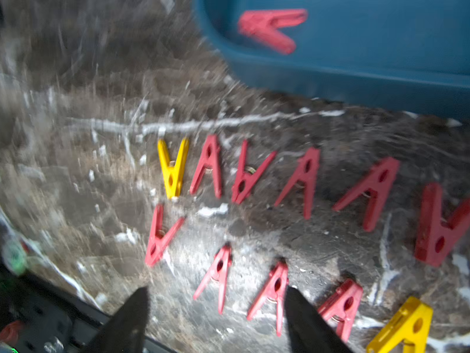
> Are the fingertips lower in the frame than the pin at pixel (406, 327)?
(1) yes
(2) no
2
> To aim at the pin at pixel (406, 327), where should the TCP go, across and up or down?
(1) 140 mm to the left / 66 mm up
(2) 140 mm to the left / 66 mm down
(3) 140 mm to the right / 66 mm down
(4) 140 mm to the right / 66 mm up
3
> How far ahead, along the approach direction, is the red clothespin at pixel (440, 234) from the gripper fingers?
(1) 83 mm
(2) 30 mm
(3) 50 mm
3
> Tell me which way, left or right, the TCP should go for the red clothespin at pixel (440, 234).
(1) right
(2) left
1
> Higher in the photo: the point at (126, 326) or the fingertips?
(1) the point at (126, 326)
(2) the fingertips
2
